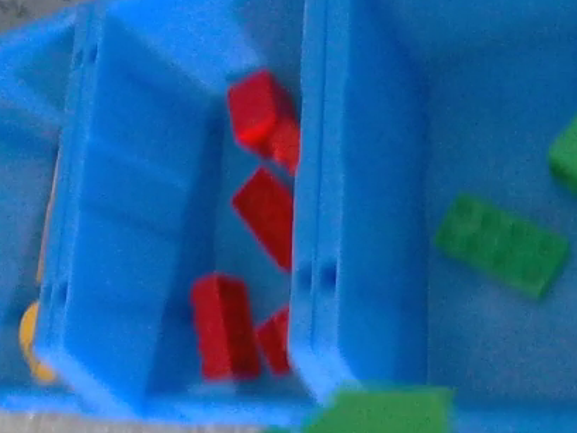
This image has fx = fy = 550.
**Need the red lego located at (x=227, y=349)'s length. (Unit: inches)**
2.5 inches.

**Is the red lego located at (x=227, y=349)'s width under 2 inches?**
Yes

